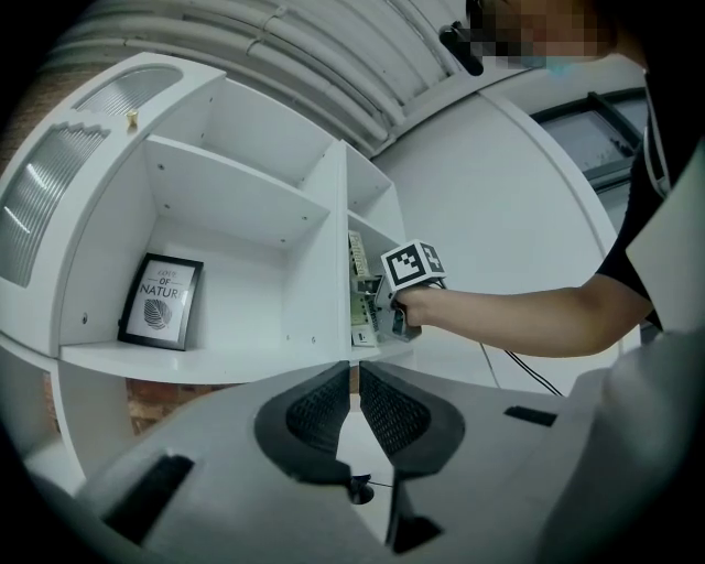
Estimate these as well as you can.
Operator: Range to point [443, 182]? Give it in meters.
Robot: 0.797
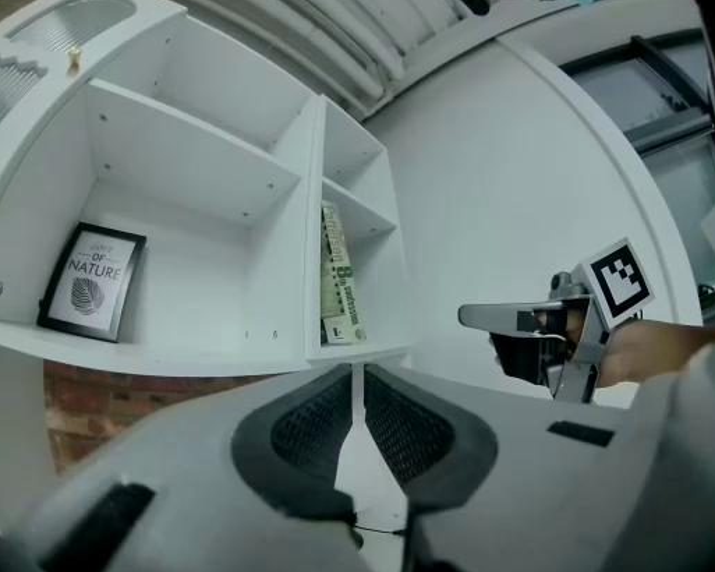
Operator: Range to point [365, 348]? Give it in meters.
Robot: 0.351
